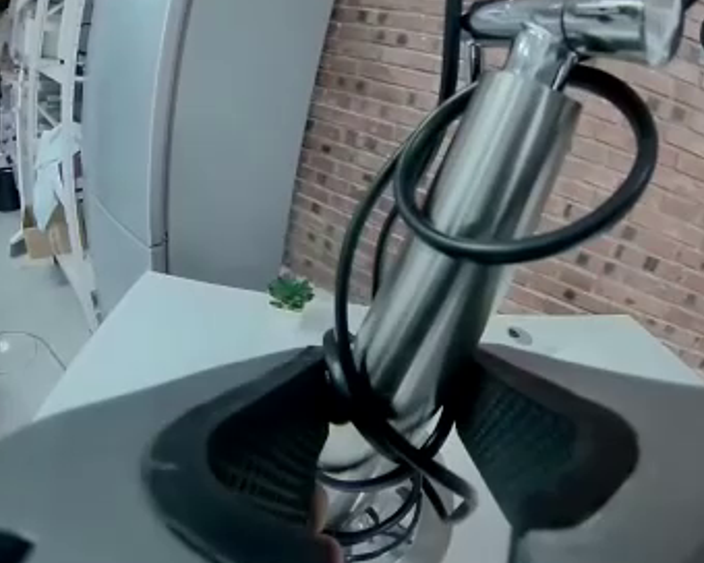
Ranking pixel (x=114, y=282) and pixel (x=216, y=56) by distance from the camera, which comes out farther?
Pixel (x=114, y=282)
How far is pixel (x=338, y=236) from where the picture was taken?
About 118.0 centimeters
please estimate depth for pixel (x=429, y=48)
About 73.3 centimeters
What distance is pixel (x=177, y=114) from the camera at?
About 58.2 centimeters
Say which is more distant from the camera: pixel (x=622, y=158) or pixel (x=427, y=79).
Pixel (x=427, y=79)
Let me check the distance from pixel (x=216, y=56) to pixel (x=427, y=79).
About 60.0 centimeters
